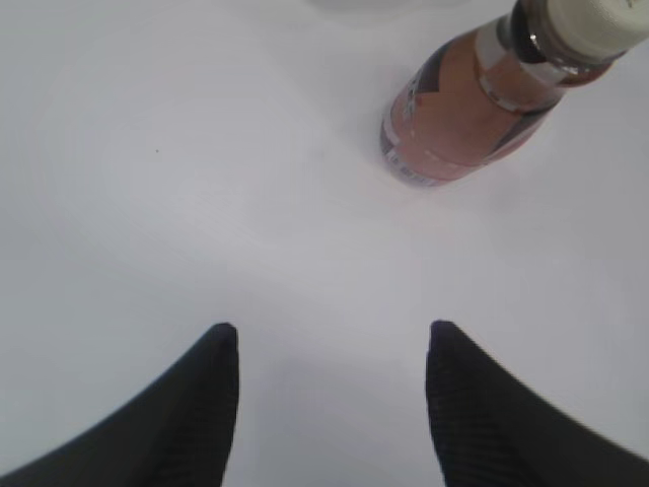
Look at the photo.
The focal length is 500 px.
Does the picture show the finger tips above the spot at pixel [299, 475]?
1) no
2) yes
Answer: 2
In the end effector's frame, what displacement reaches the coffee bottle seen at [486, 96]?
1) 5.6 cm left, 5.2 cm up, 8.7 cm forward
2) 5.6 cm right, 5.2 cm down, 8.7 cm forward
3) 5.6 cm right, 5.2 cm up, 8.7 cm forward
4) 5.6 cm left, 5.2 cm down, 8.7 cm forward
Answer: 3
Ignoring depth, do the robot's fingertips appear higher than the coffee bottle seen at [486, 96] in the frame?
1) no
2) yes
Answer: 1
